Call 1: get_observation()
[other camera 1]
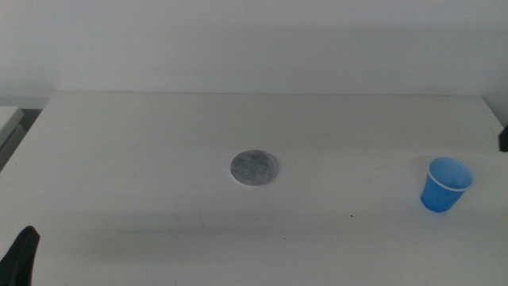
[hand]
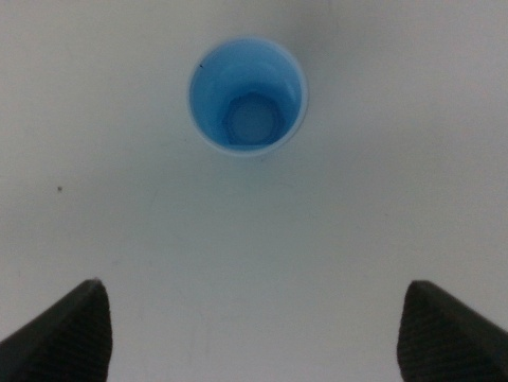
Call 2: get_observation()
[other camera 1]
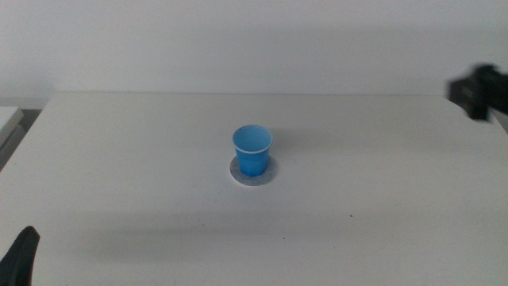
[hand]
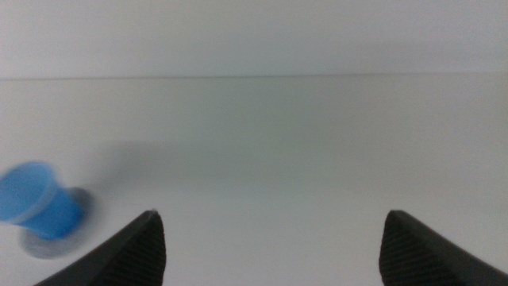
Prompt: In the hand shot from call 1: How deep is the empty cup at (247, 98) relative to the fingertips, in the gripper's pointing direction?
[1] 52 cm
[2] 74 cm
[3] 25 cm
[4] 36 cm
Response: [3]

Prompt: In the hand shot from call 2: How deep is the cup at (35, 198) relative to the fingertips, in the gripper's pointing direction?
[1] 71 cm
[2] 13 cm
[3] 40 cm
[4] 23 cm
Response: [4]

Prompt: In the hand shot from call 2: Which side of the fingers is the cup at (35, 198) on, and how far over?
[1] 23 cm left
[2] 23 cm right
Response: [1]

